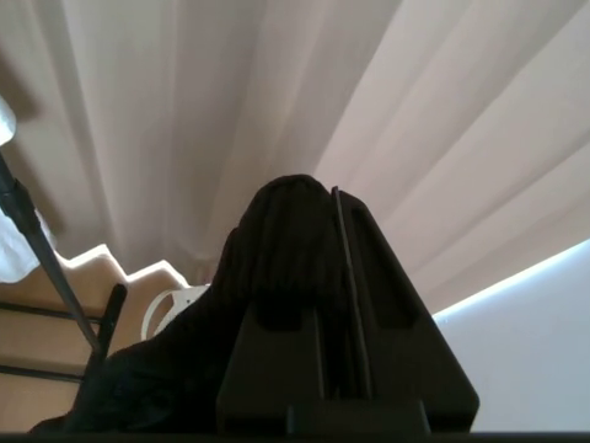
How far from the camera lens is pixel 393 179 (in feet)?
2.521

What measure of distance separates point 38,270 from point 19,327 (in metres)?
0.175

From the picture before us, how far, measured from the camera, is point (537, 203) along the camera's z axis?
2.595 ft

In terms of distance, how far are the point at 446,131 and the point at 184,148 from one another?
488 millimetres

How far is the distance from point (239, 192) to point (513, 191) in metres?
0.546

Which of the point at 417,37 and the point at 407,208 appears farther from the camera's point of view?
the point at 407,208

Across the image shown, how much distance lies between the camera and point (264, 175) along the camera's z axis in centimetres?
80.5

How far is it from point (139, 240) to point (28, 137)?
390 millimetres

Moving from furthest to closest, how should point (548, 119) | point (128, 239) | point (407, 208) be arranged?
point (128, 239)
point (407, 208)
point (548, 119)

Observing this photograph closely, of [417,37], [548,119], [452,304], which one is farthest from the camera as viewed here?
[452,304]

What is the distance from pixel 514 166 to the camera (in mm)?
706

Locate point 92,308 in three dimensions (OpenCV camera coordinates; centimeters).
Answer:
(-60.2, 25.8, 118.4)

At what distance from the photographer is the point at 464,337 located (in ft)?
3.966

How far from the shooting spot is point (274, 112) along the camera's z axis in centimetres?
66.7

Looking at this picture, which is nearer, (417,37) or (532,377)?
(417,37)

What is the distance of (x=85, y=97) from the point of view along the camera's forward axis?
61.6 centimetres

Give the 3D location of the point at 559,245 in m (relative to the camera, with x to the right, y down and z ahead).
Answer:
(0.601, 0.054, 0.910)

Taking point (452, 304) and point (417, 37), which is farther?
point (452, 304)

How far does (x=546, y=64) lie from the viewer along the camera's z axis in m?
0.533

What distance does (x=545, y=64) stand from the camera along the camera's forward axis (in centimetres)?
53.3

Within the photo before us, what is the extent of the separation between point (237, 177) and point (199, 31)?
309mm

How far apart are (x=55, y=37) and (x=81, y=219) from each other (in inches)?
21.98

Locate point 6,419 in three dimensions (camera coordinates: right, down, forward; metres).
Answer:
(-0.731, 0.500, 1.000)
